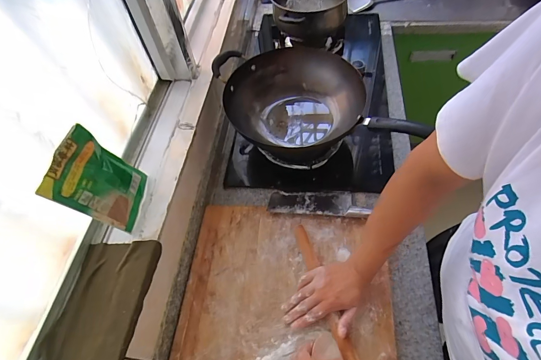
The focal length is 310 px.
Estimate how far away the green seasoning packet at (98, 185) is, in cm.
50.7
